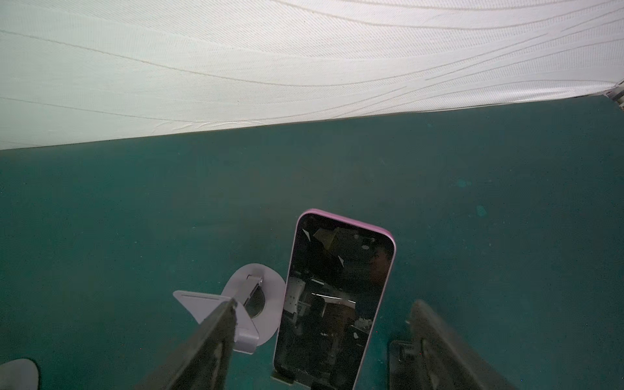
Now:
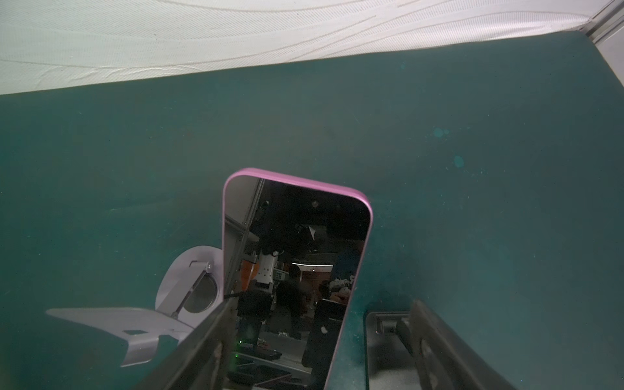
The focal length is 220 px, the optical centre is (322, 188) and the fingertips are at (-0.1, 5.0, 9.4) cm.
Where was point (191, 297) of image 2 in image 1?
[245, 305]
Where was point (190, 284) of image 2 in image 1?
[248, 292]
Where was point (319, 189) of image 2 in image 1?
[358, 227]
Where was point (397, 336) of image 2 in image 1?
[417, 363]
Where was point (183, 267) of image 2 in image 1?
[241, 279]
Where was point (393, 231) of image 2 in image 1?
[416, 268]
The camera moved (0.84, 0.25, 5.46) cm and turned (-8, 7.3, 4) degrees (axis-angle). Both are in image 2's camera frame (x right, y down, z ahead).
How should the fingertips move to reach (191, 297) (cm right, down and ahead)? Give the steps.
Same point in image 1: (245, 305)
Lens distortion: small
With the camera's turn undone = (245, 305) rotated by (8, -7.3, -4) degrees = (225, 279)
Disparity in x = 225 − 191 = 34 px
Pixels from centre = 225 − 322 = -97 px
Depth = (focal length × move right − pixels from centre × move ahead) / disparity = (220 × 0.84 − (-97) × 5.46) / 34 = (184.8 − (-529.62)) / 34 = 714.42 / 34 = 21.0 cm
Right of the camera ≈ -12.7 cm
Down from the camera ≈ 9.9 cm
From the fingertips = (right, down, depth) − fingertips = (-12.7, 9.9, 21.0) − (-0.1, 5.0, 9.4) = (-12.6, 4.9, 11.6) cm
If I closed now, would that point be between the fingertips? no
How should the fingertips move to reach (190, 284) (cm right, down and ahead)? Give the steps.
Same point in image 1: (248, 292)
Lens distortion: small
With the camera's turn undone = (248, 292) rotated by (8, -7.3, -4) degrees = (227, 266)
Disparity in x = 227 − 190 = 37 px
Pixels from centre = 227 − 322 = -95 px
Depth = (focal length × move right − pixels from centre × move ahead) / disparity = (220 × 0.84 − (-95) × 5.46) / 37 = (184.8 − (-518.7)) / 37 = 703.5 / 37 = 19.0 cm
Right of the camera ≈ -11.6 cm
Down from the camera ≈ 7.9 cm
From the fingertips = (right, down, depth) − fingertips = (-11.6, 7.9, 19.0) − (-0.1, 5.0, 9.4) = (-11.5, 2.9, 9.6) cm
If I closed now, would that point be between the fingertips? no
